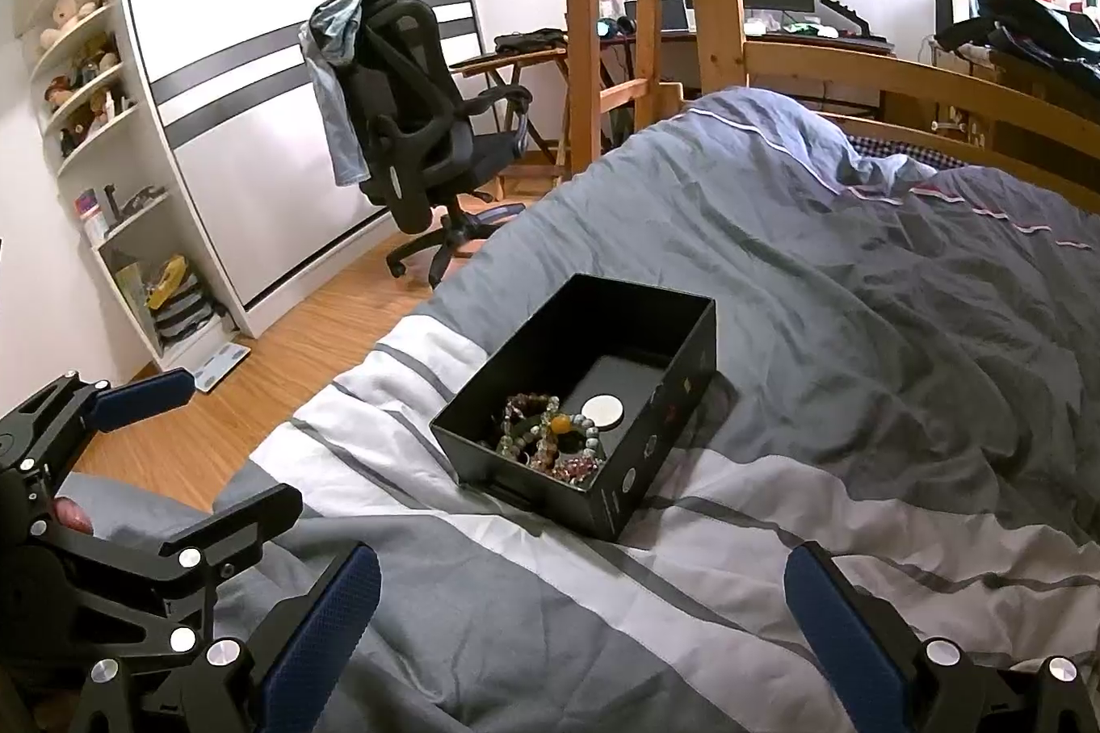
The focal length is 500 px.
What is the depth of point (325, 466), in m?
0.32
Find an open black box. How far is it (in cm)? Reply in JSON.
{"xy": [648, 470], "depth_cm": 30.8}
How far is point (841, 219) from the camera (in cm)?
49.1
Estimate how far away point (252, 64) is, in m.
1.27
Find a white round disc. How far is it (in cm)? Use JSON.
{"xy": [602, 408], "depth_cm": 36.5}
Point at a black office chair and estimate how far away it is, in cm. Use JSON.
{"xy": [423, 123], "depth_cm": 128.7}
